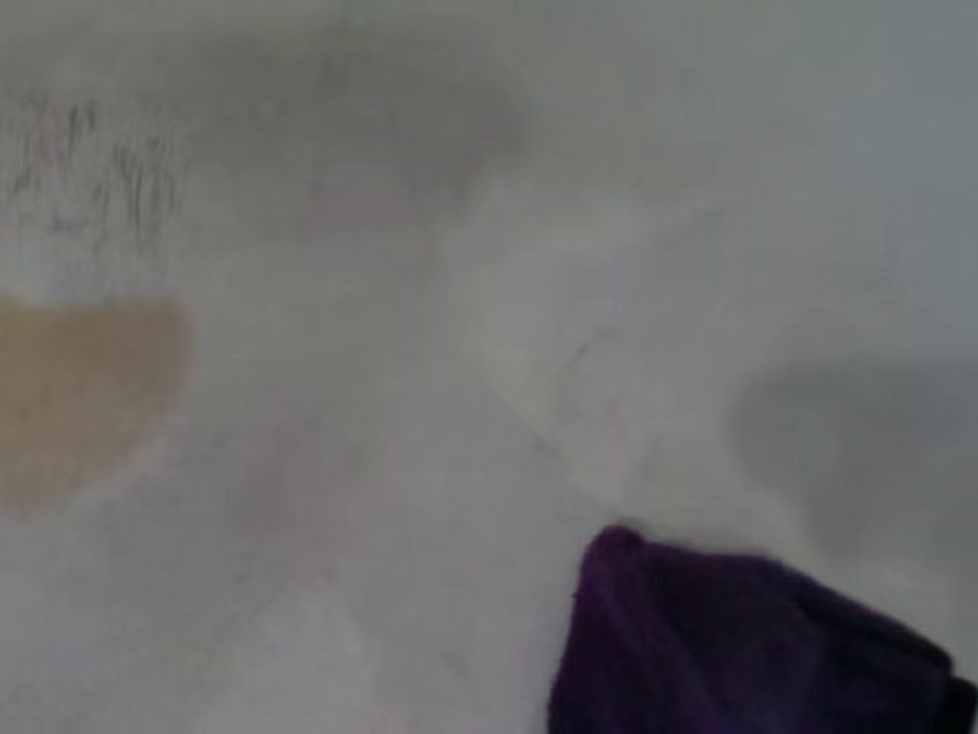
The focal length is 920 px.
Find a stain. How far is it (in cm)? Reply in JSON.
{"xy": [93, 375], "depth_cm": 24.4}
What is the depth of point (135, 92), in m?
0.270
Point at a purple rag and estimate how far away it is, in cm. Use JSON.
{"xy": [677, 679], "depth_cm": 20.8}
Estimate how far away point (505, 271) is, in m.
0.255
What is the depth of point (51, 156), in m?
0.263
